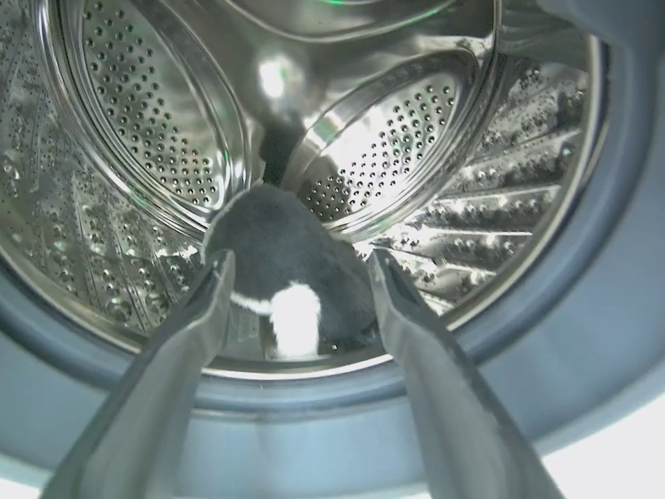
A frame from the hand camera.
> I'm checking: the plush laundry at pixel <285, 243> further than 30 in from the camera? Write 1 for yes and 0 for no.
0
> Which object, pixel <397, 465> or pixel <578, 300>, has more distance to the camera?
pixel <397, 465>
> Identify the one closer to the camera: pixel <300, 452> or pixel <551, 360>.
pixel <551, 360>
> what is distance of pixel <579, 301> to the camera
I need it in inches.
about 6.6 in
